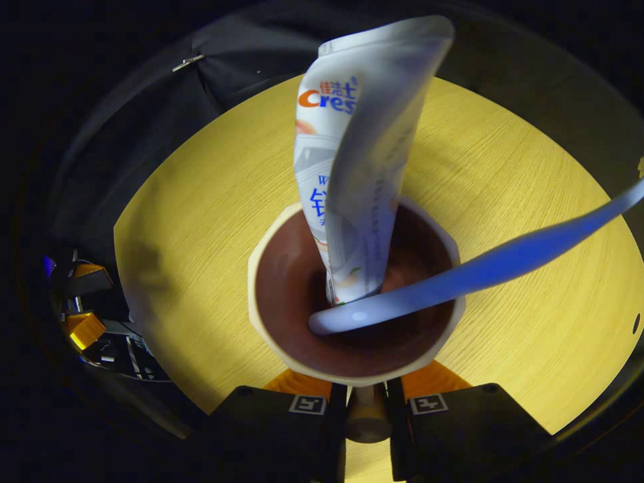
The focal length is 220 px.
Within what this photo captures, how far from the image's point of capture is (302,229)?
0.094m

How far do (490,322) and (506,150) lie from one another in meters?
0.243

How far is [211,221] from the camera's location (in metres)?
0.259

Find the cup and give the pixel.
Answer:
(267,235)

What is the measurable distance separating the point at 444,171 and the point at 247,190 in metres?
0.230

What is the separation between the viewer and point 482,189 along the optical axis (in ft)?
0.577

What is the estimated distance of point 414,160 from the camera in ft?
0.682

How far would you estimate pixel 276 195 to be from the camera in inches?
9.41

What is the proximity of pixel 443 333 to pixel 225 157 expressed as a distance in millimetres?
363

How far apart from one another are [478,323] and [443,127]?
0.872 feet

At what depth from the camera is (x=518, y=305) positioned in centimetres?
13.1

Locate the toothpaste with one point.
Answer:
(356, 168)

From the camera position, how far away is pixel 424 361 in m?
0.057

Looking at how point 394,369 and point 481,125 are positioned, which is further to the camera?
point 481,125

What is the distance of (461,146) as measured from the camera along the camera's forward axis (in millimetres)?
198

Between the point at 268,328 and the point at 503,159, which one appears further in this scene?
the point at 503,159

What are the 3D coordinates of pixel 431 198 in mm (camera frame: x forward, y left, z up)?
(189, -105, 49)

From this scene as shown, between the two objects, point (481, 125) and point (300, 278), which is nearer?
point (300, 278)

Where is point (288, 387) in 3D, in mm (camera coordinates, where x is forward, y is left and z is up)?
(77, 20, -74)
